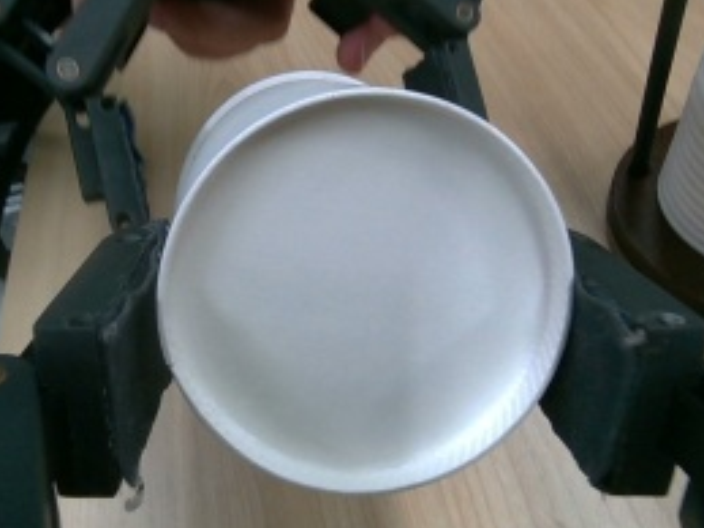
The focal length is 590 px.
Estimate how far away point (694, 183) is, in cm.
20.4
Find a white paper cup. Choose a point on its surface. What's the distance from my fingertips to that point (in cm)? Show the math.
Where the fingertips would meet: pixel (339, 265), depth ≈ 11.2 cm
White paper cup: pixel (368, 276), depth ≈ 8.2 cm
Ahead = object depth - fingertip depth = 8.2 - 11.2 = -3.0 cm
Right of the fingertips ≈ 0.2 cm
Down from the fingertips ≈ 0.0 cm
Distance = √(ahead² + right² + down²) = √((-3.0)² + 0.2² + 0.0²) = 3.0 cm
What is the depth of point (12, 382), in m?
0.067
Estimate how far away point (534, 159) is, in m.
0.273
